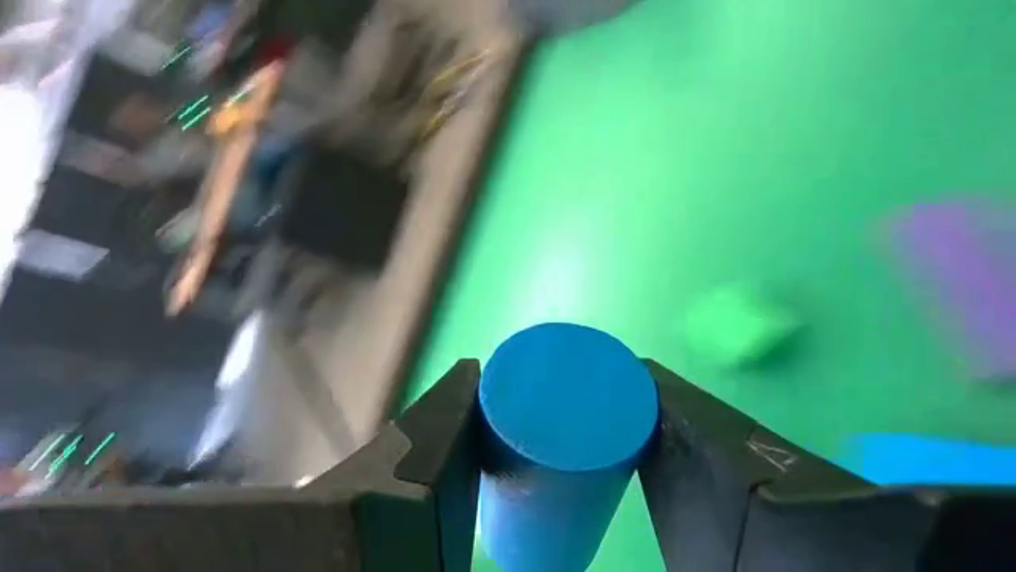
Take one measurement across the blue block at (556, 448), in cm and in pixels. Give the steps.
Actual span ≈ 2.5 cm
Endpoints: (486, 448), (643, 448)
Span in pixels = 643 − 486 = 157 px
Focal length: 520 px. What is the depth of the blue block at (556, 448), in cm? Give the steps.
Depth = focal length × actual span ÷ span in pixels = 520 × 2.5 ÷ 157 = 8.3 cm
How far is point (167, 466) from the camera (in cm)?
325.9
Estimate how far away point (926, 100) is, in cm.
22.6
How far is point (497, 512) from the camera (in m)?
0.097
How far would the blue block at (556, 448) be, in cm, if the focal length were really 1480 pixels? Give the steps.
Depth = focal length × actual span ÷ span in pixels = 1480 × 2.5 ÷ 157 = 23.6 cm
